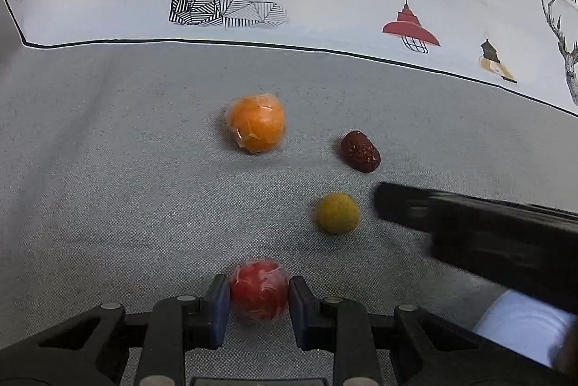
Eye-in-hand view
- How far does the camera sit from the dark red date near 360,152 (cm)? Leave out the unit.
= 24.3
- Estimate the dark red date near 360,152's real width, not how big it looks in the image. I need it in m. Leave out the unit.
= 0.033
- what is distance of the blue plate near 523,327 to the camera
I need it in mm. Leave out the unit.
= 184
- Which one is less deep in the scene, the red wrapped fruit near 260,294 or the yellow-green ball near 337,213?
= red wrapped fruit
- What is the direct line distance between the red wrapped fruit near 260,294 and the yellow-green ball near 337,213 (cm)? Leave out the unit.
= 8.2
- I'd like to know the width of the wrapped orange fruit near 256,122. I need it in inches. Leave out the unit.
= 1.5
